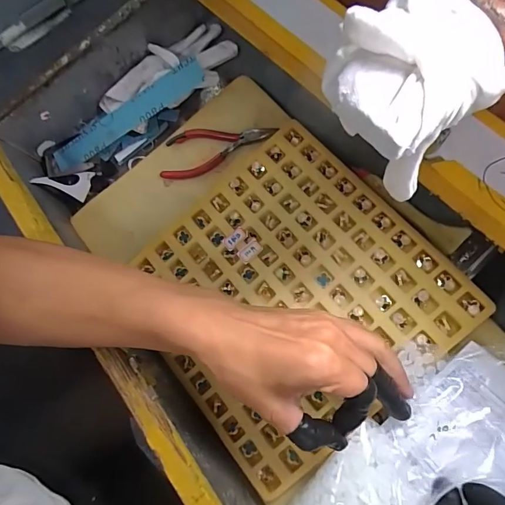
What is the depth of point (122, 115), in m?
0.463
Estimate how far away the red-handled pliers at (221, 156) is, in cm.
44.4
